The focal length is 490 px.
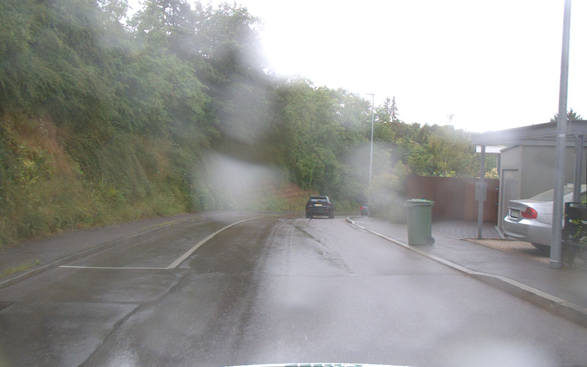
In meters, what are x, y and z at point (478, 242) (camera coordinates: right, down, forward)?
(4.39, 1.45, 12.06)

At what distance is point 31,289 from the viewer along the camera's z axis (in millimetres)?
6377

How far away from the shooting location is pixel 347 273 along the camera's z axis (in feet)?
27.2

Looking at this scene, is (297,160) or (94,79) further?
(297,160)

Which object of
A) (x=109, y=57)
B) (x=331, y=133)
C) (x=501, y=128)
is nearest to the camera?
(x=501, y=128)

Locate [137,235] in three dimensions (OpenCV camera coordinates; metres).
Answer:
(-4.26, 1.39, 13.07)

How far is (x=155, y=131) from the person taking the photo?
1001 inches

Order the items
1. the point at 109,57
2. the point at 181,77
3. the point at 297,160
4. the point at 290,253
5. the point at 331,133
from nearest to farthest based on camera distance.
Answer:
1. the point at 290,253
2. the point at 109,57
3. the point at 181,77
4. the point at 297,160
5. the point at 331,133

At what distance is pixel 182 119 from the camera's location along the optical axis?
31556mm

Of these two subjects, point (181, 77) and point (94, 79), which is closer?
point (94, 79)

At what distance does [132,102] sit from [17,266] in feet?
48.6

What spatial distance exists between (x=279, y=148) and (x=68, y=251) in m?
48.0

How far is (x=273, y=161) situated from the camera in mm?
55895

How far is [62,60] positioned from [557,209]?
14.0 meters

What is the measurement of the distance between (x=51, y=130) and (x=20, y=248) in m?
5.76

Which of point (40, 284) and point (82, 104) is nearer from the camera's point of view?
point (40, 284)

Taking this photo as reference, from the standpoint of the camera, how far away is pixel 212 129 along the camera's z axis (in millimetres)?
37320

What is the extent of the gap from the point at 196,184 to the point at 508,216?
21.0 m

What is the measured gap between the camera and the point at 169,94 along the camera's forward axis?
2761 centimetres

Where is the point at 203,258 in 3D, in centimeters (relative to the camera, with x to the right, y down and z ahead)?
(-184, 144, 956)

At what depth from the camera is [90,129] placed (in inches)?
659

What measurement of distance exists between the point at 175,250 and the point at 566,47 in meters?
8.24

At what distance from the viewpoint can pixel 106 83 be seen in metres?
16.1
